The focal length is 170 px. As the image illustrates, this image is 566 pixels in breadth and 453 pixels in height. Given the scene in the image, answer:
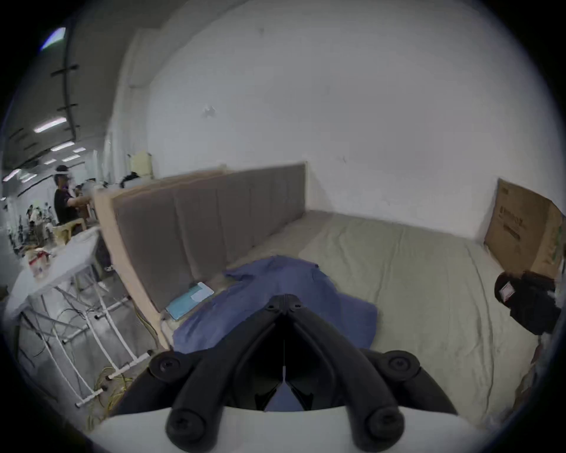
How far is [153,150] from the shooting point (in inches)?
91.22

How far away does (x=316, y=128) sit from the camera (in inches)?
40.90

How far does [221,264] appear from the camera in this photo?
60.2 cm

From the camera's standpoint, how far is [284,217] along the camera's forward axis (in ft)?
3.140

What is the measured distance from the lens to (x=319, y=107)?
96.2 cm

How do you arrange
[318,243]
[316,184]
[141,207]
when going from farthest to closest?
1. [316,184]
2. [318,243]
3. [141,207]

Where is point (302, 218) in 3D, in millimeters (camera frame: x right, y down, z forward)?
(126, -55, 1090)

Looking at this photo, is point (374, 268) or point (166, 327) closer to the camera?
point (166, 327)

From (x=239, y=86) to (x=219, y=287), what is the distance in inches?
64.33

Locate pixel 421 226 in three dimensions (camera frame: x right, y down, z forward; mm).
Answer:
(959, -7, 903)

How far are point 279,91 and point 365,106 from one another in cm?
66.5

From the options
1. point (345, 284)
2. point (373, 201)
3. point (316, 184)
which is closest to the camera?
point (345, 284)

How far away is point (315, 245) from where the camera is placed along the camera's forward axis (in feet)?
2.505

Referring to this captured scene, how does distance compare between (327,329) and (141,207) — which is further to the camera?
(141,207)

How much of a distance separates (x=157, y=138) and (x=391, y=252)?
3509 millimetres

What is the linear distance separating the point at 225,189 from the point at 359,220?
845mm

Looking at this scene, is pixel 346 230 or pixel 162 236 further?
pixel 346 230

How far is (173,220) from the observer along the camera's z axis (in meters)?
0.402

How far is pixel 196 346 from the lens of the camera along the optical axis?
0.999 ft

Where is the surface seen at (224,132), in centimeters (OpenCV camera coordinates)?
(-57.4, -92.8, 141.8)

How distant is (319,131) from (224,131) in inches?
37.45

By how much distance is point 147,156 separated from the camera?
2323mm

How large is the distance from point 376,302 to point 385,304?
30 mm
